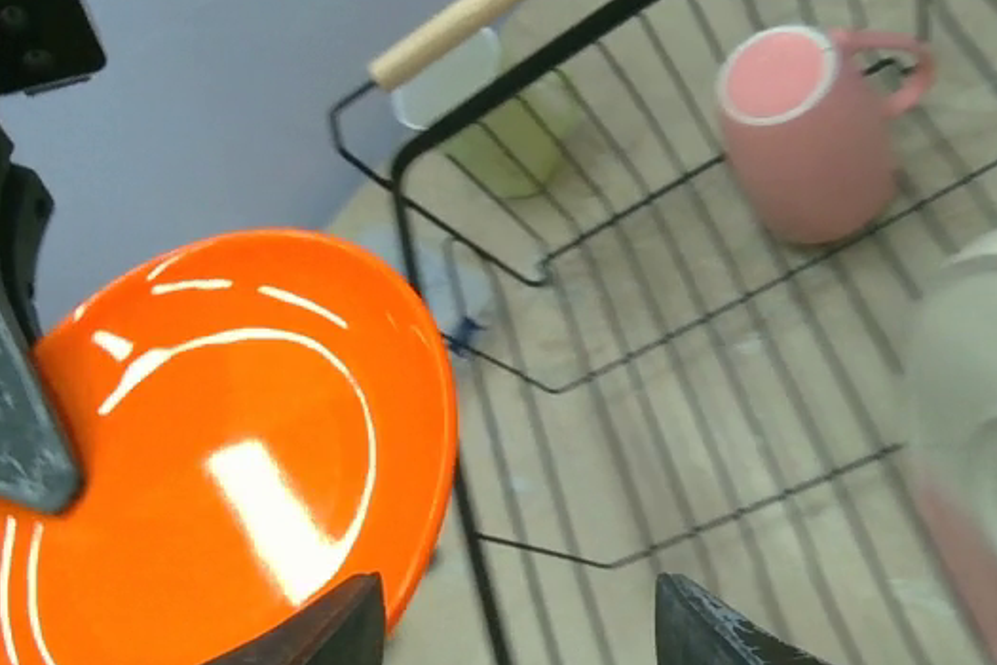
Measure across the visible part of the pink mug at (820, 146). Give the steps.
Actual size ≈ 11.0 cm
Edges: (813, 241), (829, 35)
Size in the image = sqrt((829 - 813)^2 + (241 - 35)^2) = 207 px
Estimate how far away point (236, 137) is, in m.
0.661
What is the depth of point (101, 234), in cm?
65.2
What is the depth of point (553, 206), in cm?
60.4
